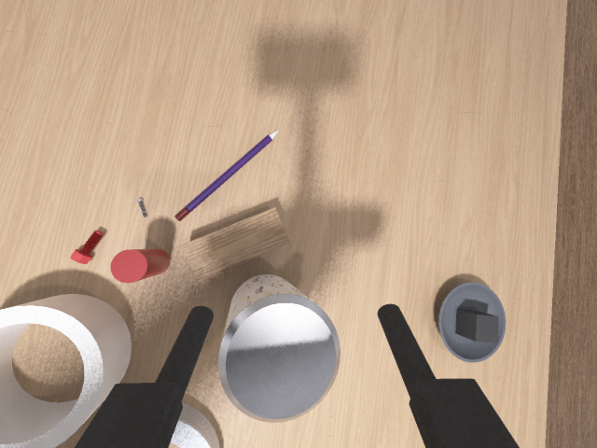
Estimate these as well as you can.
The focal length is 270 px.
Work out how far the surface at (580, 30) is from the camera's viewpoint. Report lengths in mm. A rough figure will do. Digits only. 1618
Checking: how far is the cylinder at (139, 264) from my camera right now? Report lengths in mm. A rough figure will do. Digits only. 188
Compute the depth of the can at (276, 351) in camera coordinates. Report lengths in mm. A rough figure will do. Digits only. 140
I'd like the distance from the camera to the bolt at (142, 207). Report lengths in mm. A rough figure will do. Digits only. 243
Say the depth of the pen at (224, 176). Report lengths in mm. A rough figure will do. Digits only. 256
